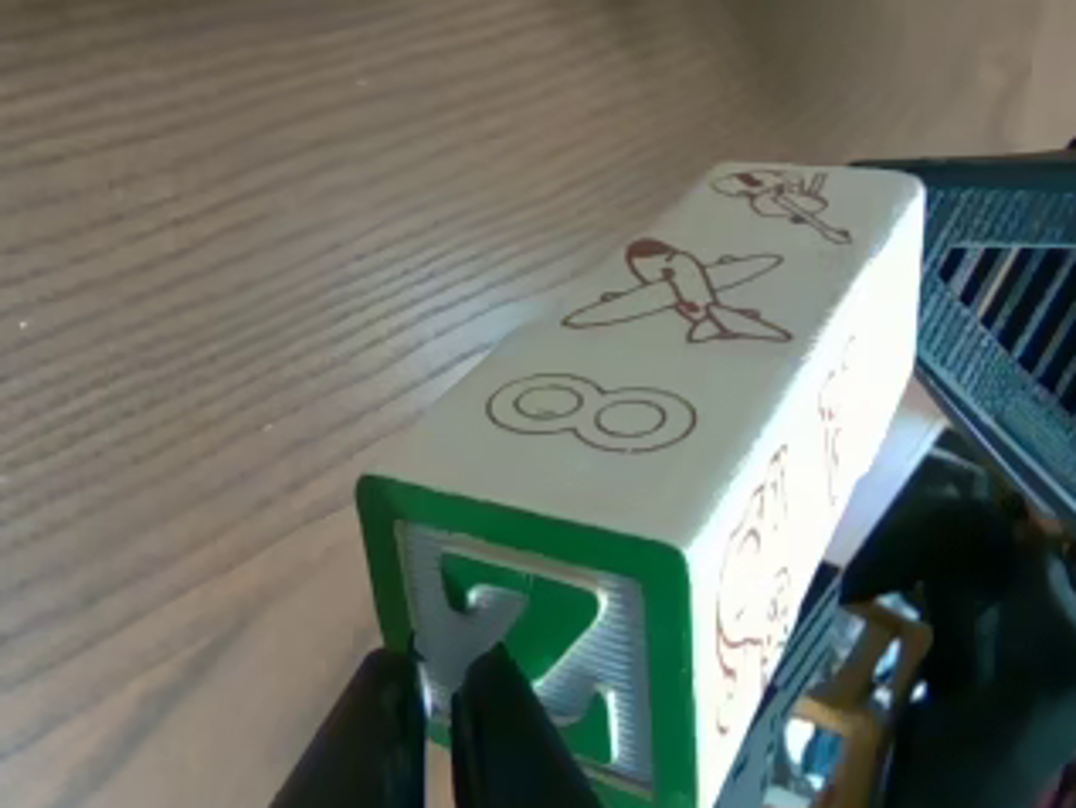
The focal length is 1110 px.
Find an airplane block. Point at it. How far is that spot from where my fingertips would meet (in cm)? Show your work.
Where the fingertips would meet: pixel (431, 707), depth ≈ 9.5 cm
Airplane block: pixel (605, 500), depth ≈ 9.1 cm
Forward = object depth - fingertip depth = 9.1 - 9.5 = -0.4 cm
Right of the fingertips ≈ 1.4 cm
Down from the fingertips ≈ -1.9 cm
Distance = √(forward² + right² + down²) = √((-0.4)² + 1.4² + (-1.9)²) = 2.4 cm
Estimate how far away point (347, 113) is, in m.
0.21
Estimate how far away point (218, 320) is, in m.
0.20
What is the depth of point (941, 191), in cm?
15.2
